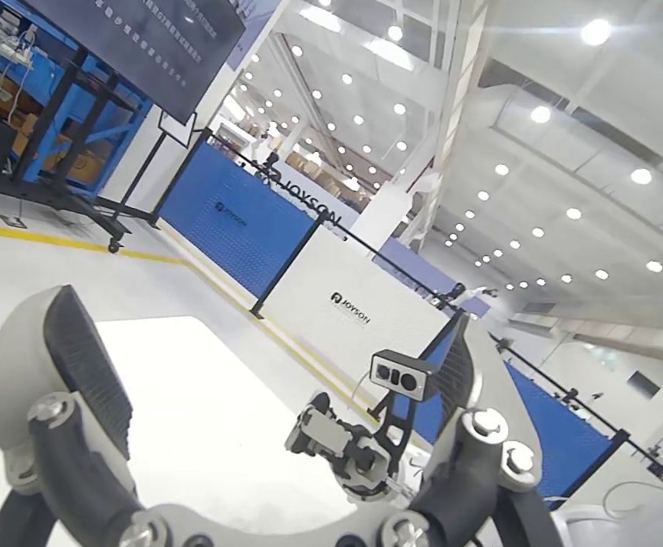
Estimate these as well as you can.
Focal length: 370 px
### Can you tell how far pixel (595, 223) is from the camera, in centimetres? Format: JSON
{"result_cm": 585.5}

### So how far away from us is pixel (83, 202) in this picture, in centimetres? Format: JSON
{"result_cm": 237.3}

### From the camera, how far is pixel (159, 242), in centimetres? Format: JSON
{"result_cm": 342.0}

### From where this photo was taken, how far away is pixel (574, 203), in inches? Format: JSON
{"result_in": 229.4}

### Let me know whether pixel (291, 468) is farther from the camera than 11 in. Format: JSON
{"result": true}

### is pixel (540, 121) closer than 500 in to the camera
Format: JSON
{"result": true}

